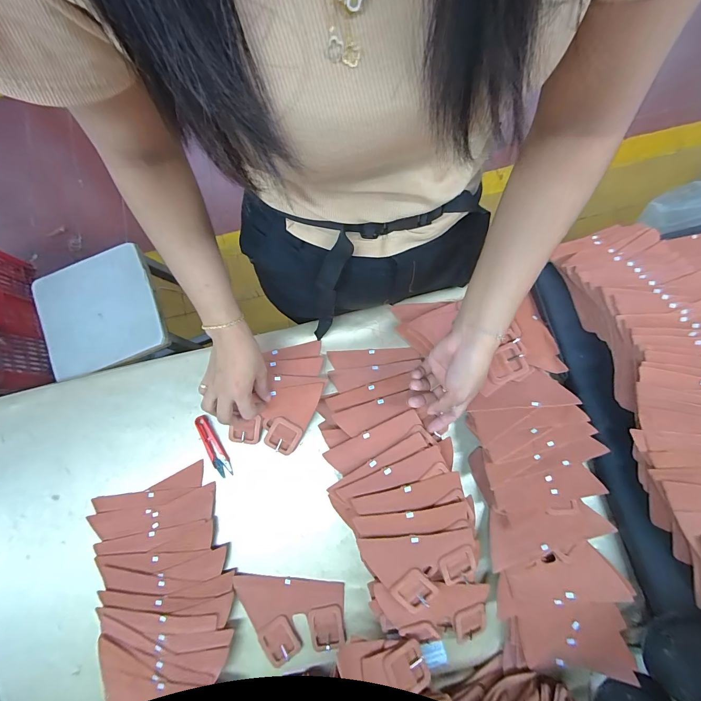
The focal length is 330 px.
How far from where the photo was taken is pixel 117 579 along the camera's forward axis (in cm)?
45.8

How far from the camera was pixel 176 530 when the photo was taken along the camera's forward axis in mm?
478

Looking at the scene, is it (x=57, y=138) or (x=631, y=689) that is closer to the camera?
(x=631, y=689)

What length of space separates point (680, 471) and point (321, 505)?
469 mm

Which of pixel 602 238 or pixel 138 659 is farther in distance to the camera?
pixel 602 238

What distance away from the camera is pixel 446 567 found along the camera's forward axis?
41.8 cm

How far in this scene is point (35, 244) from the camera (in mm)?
1352

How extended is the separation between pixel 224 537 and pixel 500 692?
40.8 centimetres

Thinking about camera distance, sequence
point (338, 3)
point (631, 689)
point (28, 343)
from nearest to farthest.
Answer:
point (338, 3) < point (631, 689) < point (28, 343)

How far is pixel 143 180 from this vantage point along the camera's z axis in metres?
0.318

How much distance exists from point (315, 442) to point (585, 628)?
1.402 ft

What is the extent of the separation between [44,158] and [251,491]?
1859 millimetres

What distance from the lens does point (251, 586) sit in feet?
1.541

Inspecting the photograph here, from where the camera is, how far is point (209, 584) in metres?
0.461

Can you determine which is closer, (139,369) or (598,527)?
(598,527)

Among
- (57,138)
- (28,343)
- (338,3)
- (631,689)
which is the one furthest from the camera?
(57,138)

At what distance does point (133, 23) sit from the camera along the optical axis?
0.471 feet

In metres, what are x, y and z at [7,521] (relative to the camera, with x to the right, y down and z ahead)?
(-0.509, 0.254, 0.495)

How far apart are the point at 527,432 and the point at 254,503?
405 millimetres

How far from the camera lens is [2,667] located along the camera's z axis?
0.459 m

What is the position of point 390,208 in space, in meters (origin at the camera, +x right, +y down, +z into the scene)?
(0.038, -0.131, 0.304)

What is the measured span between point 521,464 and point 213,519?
1.461 feet

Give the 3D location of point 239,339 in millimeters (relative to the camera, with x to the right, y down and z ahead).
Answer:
(-142, -14, 423)
